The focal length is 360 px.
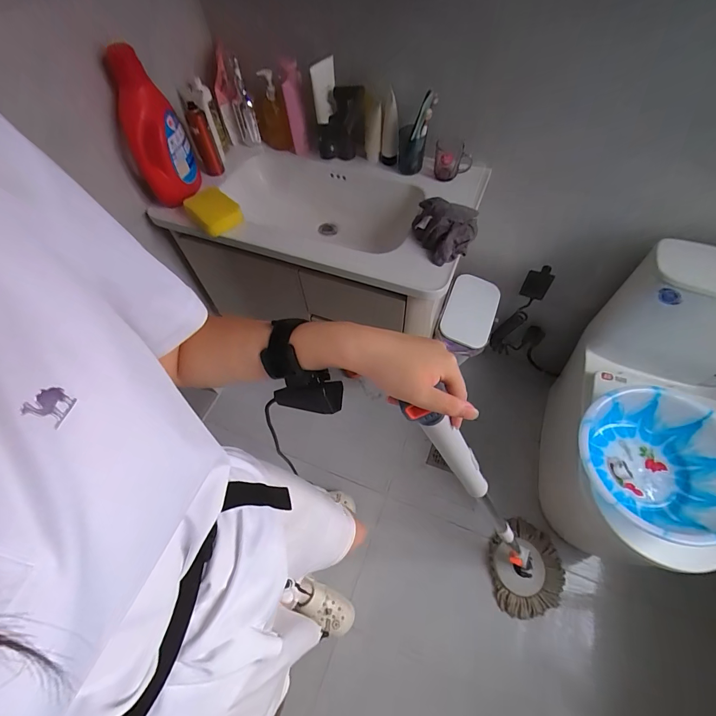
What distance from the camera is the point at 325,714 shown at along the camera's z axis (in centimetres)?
96.6

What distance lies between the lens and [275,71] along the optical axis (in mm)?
788

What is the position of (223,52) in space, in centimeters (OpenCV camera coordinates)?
(-31.3, -71.1, 83.6)

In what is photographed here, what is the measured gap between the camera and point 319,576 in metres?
1.090

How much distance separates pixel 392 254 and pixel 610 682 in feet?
5.011

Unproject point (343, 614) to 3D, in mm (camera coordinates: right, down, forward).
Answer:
(-40, 714, 996)

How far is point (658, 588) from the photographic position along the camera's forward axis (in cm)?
121.2

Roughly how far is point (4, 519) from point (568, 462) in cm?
136.7

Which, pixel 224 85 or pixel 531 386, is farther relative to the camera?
pixel 531 386

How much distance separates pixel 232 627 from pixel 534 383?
137.3 cm

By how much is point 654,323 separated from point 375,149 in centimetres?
81.6

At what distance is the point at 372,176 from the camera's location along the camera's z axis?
3.006 feet

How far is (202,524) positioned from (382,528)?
40.11 inches

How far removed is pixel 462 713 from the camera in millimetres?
986

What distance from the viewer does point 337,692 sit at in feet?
3.274

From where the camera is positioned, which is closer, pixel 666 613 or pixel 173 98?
pixel 173 98

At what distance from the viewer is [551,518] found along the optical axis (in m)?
1.164

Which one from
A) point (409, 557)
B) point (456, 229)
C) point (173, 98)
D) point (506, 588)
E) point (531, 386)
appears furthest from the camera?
point (531, 386)

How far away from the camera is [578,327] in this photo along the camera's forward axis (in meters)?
1.166

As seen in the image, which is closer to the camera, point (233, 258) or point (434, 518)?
point (233, 258)

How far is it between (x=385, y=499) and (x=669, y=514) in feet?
2.446

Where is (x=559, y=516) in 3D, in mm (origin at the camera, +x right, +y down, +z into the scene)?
(645, 510, 1151)

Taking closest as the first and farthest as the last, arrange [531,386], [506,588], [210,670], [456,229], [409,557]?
[210,670]
[456,229]
[506,588]
[409,557]
[531,386]
